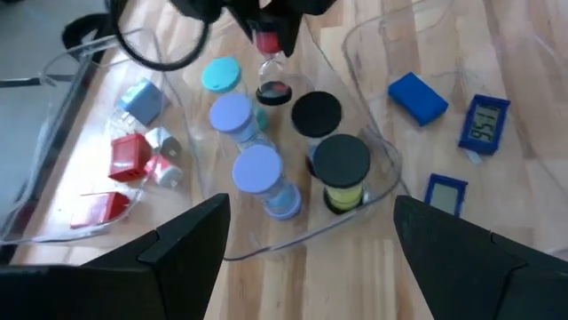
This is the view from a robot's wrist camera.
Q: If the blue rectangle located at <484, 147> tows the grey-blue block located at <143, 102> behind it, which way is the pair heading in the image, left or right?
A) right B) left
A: A
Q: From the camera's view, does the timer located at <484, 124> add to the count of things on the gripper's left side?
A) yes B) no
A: B
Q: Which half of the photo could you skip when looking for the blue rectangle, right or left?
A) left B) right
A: A
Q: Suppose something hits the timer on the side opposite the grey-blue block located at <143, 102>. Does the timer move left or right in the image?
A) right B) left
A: B
